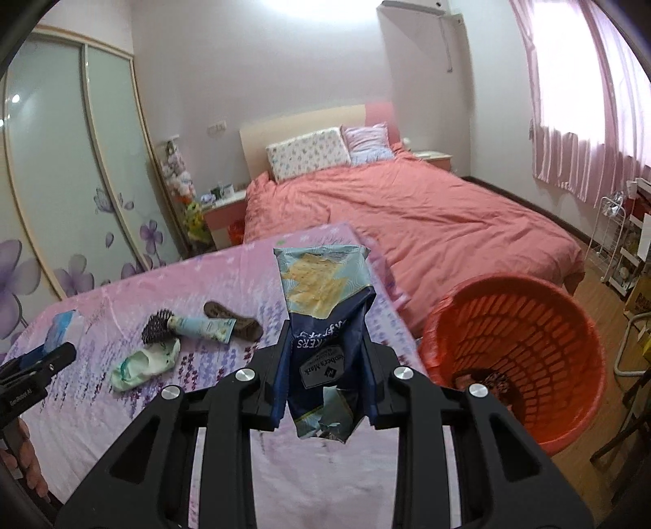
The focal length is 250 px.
By my estimate, the spot at (379, 67) is 1.84 m from the camera.
distance from the spot at (427, 105) to the spot at (118, 219) is roughly 2.98 m
The spot at (369, 328) and the spot at (346, 212) are 1.01 m apart.
